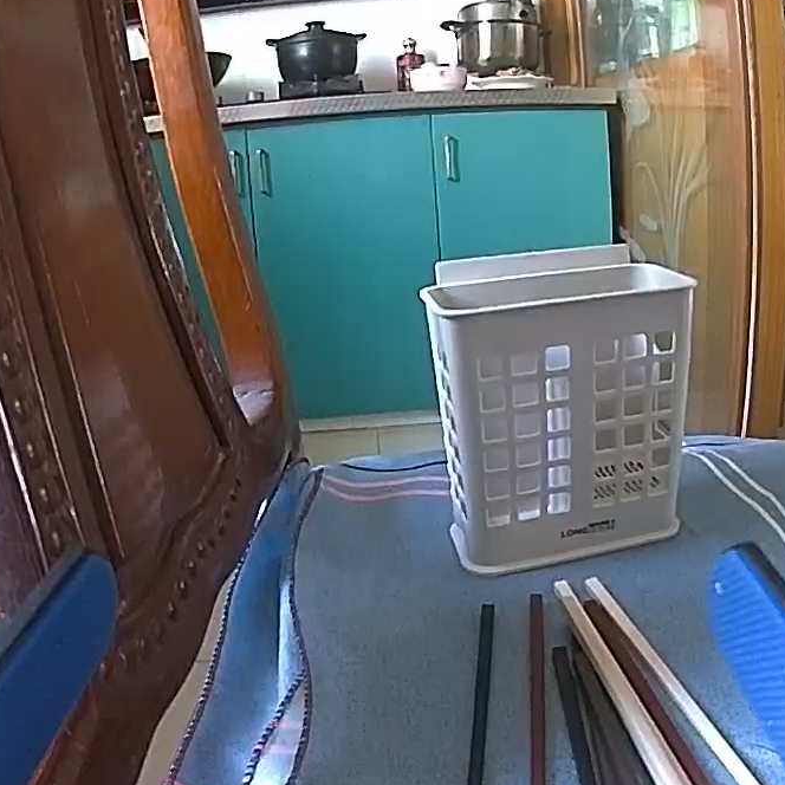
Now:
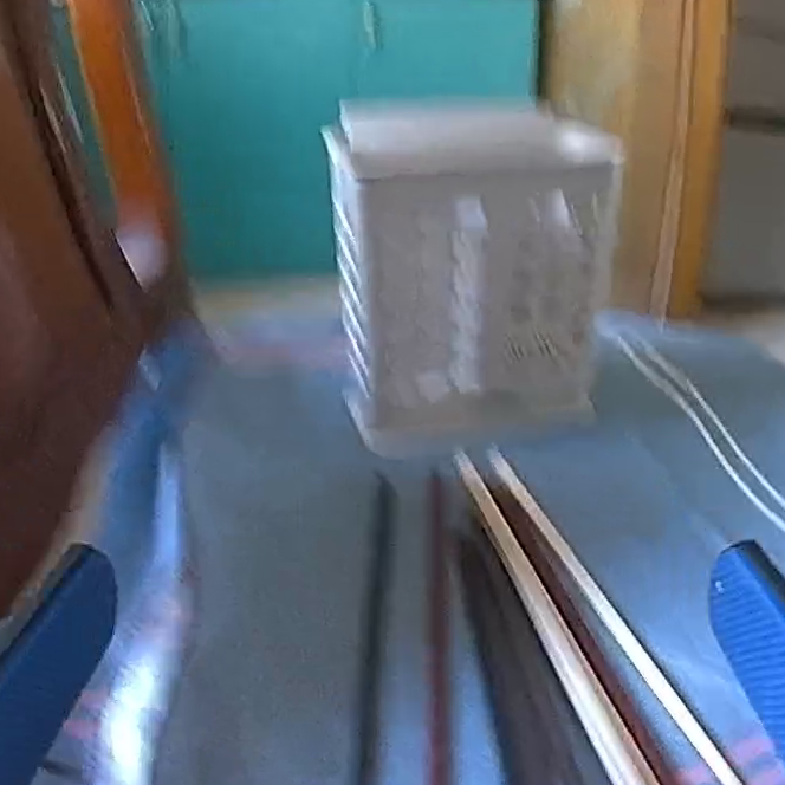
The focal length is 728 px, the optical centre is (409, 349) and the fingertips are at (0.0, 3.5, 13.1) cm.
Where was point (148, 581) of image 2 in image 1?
[269, 701]
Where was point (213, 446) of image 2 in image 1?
[326, 580]
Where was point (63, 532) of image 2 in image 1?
[200, 665]
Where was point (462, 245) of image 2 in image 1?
[549, 377]
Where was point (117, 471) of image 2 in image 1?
[238, 601]
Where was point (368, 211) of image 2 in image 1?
[460, 348]
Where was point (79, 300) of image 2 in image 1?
[200, 444]
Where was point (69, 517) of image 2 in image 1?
[205, 649]
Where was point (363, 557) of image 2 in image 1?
[468, 676]
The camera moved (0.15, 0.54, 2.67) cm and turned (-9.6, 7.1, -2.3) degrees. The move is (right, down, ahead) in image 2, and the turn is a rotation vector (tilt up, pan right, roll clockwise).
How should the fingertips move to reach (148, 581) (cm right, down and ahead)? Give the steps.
In image 1: (269, 701)
Lens distortion: too large to triangulate
Estimated depth ≈ 27.4 cm
Right of the camera ≈ -10.7 cm
Down from the camera ≈ 9.5 cm
From the fingertips = (right, down, depth) − fingertips = (-10.7, 9.5, 27.4) − (0.0, 3.5, 13.1) = (-10.7, 6.0, 14.3) cm
If I closed now, would that point be between the fingertips? no
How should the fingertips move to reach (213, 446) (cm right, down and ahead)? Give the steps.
In image 1: (326, 580)
Lens distortion: too large to triangulate
Estimated depth ≈ 35.8 cm
Right of the camera ≈ -10.0 cm
Down from the camera ≈ 4.9 cm
From the fingertips = (right, down, depth) − fingertips = (-10.0, 4.9, 35.8) − (0.0, 3.5, 13.1) = (-10.0, 1.4, 22.7) cm
If I closed now, would that point be between the fingertips? no
